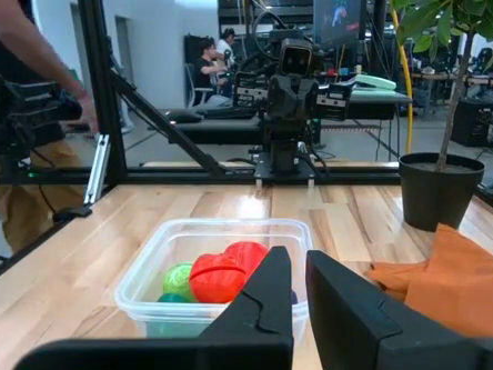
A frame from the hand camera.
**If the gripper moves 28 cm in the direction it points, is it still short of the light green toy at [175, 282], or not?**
No

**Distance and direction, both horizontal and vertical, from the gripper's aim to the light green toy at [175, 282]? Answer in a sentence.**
Move the gripper 9 cm left and 14 cm down.

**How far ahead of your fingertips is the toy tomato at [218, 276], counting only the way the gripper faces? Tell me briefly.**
18 cm along the approach axis.

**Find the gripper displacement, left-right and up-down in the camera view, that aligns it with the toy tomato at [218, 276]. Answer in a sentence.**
That's 5 cm left and 12 cm down.

